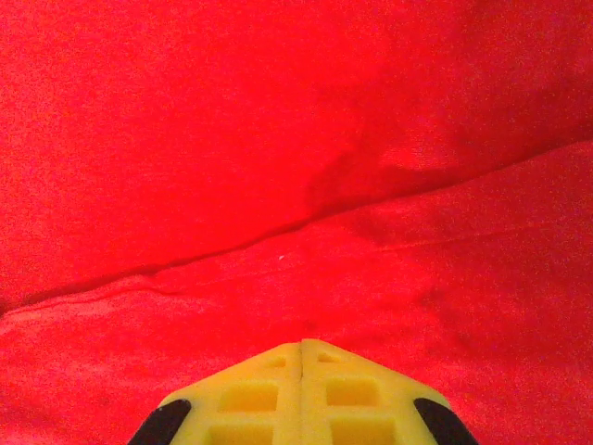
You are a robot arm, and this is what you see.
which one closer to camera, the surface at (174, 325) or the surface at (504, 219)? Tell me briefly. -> The nearer one is the surface at (504, 219).
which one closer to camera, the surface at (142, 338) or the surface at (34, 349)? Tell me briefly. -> The nearer one is the surface at (142, 338).
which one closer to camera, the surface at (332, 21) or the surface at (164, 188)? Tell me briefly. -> The nearer one is the surface at (332, 21).
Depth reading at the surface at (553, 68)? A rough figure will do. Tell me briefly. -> It's about 4 in away.
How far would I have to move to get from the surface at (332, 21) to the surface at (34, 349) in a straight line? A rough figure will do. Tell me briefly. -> approx 10 in
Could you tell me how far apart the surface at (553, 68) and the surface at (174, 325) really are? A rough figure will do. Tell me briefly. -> approx 7 in
